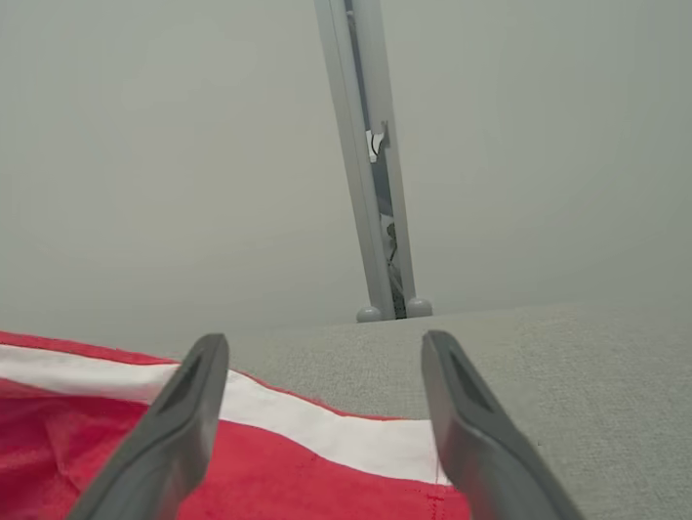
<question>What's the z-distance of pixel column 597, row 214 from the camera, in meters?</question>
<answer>0.66</answer>
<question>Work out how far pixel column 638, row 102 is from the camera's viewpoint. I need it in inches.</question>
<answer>24</answer>
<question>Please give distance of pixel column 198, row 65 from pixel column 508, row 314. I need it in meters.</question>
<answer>0.49</answer>
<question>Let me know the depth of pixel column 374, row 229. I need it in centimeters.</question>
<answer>70</answer>
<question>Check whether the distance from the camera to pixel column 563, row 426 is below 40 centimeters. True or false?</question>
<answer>True.</answer>
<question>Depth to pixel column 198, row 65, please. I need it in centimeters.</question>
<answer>62</answer>
